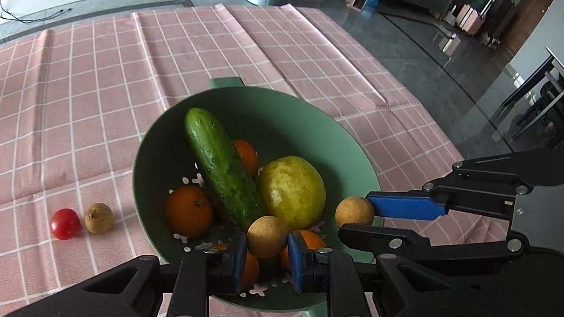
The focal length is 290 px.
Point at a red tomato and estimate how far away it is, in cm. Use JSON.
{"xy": [64, 223], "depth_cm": 19.6}
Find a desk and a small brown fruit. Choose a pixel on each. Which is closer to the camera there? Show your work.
Desk: at (74, 85), depth ≈ 30.4 cm
Small brown fruit: at (267, 236), depth ≈ 14.1 cm
Comparison: 14.1 < 30.4
Closer to the camera: small brown fruit
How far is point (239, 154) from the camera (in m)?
0.234
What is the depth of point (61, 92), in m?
0.291
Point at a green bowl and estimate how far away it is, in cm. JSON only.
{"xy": [351, 151], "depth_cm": 25.9}
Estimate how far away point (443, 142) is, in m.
0.456
